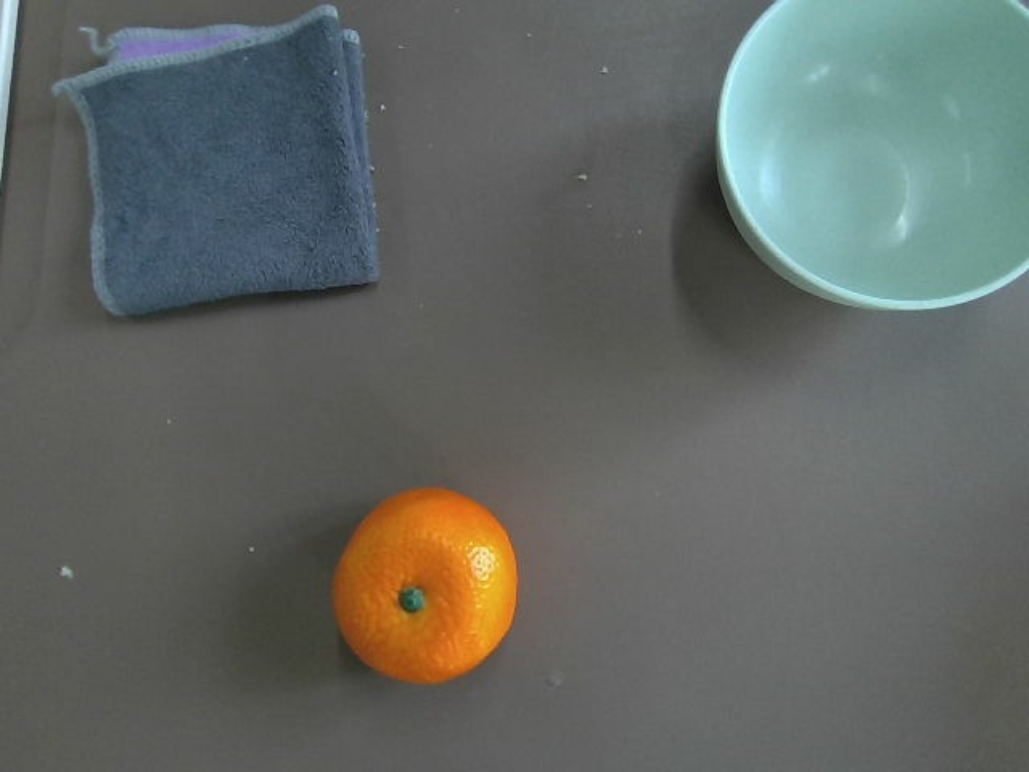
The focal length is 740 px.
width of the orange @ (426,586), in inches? 2.7 in, roughly.
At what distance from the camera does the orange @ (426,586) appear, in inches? 10.6 in.
